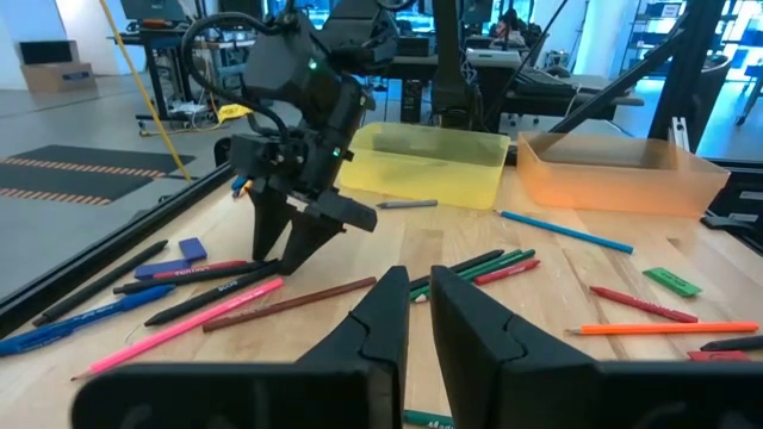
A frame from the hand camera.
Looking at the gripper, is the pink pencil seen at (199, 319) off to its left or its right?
Confirmed: left.
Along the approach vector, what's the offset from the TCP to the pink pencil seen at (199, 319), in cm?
18.3 centimeters from the fingertips.
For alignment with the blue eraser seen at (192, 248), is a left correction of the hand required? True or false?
true
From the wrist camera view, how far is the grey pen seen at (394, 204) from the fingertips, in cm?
I'd put it at 43.8 centimeters.
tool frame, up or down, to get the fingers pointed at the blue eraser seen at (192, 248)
It's down in the gripper's frame.
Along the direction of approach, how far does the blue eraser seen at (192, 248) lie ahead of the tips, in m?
0.292 meters along the approach axis.
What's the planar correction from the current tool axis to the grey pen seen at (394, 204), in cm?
It's 0.2 centimeters right and 11.1 centimeters down in the gripper's frame.
